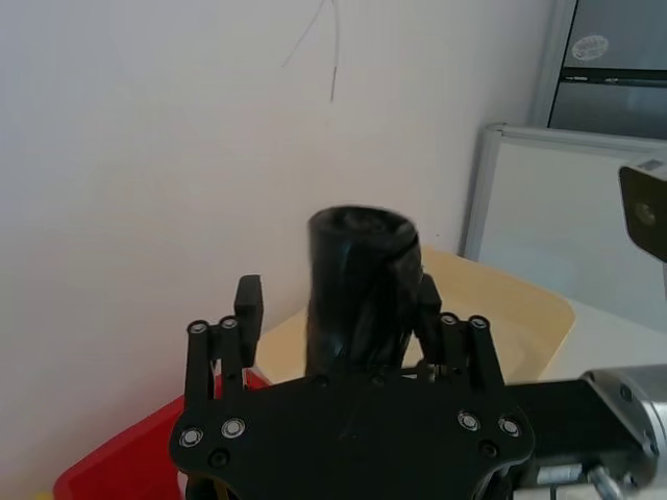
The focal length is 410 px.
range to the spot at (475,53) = 70.1 centimetres
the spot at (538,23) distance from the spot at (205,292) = 86.4 centimetres
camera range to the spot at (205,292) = 44.2 centimetres
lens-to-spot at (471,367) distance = 14.0 centimetres
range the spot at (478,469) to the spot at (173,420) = 34.7 centimetres
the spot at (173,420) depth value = 37.1 centimetres
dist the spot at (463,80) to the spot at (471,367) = 67.2 centimetres
